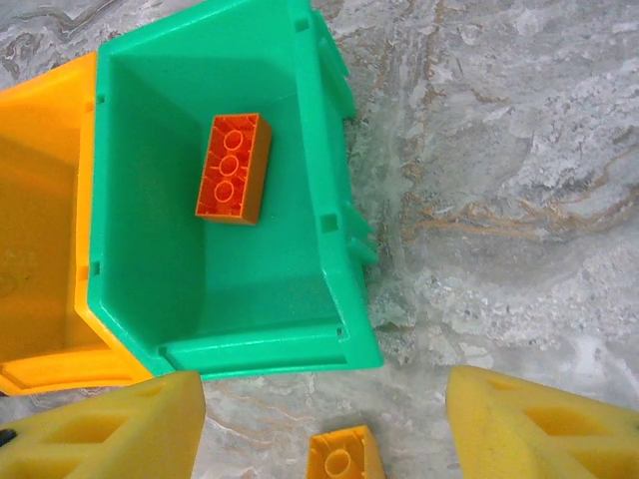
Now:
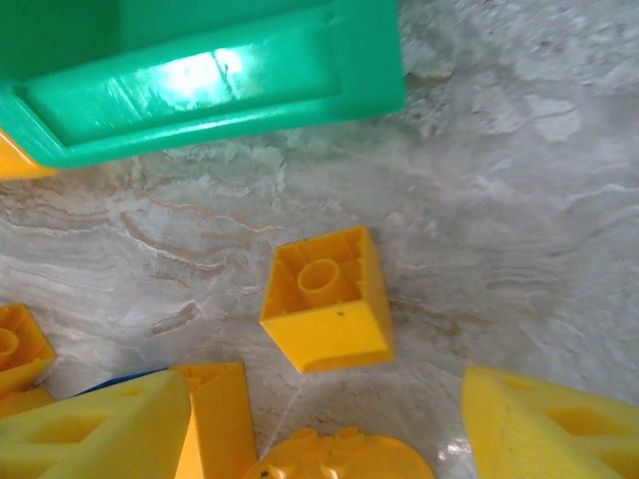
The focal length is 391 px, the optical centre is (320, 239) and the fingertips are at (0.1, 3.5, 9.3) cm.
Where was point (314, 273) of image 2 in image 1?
[335, 462]
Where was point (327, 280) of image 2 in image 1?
[343, 468]
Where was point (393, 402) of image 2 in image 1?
out of view
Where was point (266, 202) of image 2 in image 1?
[302, 399]
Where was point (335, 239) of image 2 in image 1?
[348, 435]
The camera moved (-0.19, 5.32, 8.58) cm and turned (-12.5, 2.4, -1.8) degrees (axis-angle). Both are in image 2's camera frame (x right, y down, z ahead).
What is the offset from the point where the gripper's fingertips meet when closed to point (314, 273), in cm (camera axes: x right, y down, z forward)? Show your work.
Match in image 1: (335, 462)
Lens distortion: small
With the camera's turn undone = (335, 462) rotated by (12.5, -2.4, 1.8) degrees = (313, 360)
Shift in y = 360 − 273 = 87 px
Pixels from centre = 360 − 239 = 121 px
Depth = (focal length × move down − pixels from centre × move ahead) / shift = (391 × 5.32 − 121 × 8.58) / 87 = (2080.12 − 1038.18) / 87 = 1041.94 / 87 = 12.0 cm
Right of the camera = (x − centre x) × depth / focal length = (314 − 320) × 12.0 / 391 = -0.2 cm
Down from the camera = (y − centre y) × depth / focal length = (273 − 239) × 12.0 / 391 = 1.0 cm
Offset = (right, down, depth) − fingertips = (-0.2, 1.0, 12.0) − (0.1, 3.5, 9.3) = (-0.3, -2.5, 2.7) cm
Would the fingertips close on that exact spot? no
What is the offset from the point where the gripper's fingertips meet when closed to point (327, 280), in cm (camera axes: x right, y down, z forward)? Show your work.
Match in image 1: (343, 468)
Lens distortion: small
With the camera's turn undone = (343, 468) rotated by (12.5, -2.4, 1.8) degrees = (320, 365)
Shift in y = 365 − 280 = 85 px
Pixels from centre = 365 − 239 = 126 px
Depth = (focal length × move down − pixels from centre × move ahead) / shift = (391 × 5.32 − 126 × 8.58) / 85 = (2080.12 − 1081.08) / 85 = 999.04 / 85 = 11.8 cm
Right of the camera = (x − centre x) × depth / focal length = (327 − 320) × 11.8 / 391 = 0.2 cm
Down from the camera = (y − centre y) × depth / focal length = (280 − 239) × 11.8 / 391 = 1.2 cm
Offset = (right, down, depth) − fingertips = (0.2, 1.2, 11.8) − (0.1, 3.5, 9.3) = (0.1, -2.3, 2.5) cm
Would the fingertips close on that exact spot? no
